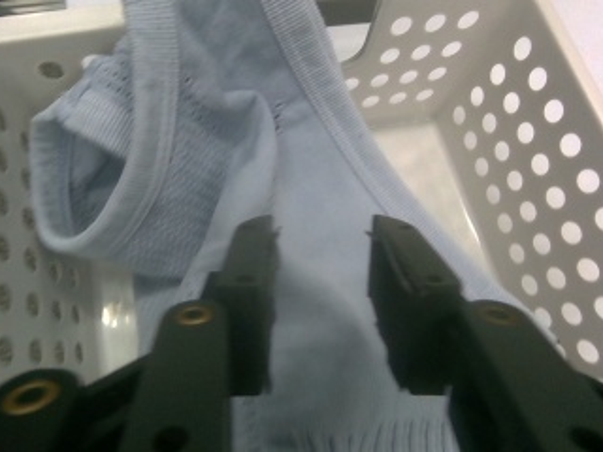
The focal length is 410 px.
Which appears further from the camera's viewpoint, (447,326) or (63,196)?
(63,196)

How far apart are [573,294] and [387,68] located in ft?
0.399

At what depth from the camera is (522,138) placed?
0.580ft

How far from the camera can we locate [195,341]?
0.064 m

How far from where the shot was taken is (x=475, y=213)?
0.214 m

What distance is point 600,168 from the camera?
0.147m

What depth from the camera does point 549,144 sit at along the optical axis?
165 mm

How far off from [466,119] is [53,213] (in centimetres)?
18.9

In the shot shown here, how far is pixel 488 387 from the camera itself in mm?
59

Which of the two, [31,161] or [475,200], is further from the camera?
[475,200]

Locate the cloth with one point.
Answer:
(326, 234)

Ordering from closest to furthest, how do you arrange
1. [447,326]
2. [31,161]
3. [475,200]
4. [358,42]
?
[447,326] → [31,161] → [358,42] → [475,200]

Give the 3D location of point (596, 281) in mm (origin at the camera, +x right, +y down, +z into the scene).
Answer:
(109, 21, 156)

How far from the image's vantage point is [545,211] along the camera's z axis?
0.172 m

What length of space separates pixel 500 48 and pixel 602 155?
2.52 inches

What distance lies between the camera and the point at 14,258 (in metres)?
0.122

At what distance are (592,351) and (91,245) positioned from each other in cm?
19.2

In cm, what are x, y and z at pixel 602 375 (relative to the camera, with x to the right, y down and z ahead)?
(11.5, 5.7, 16.0)
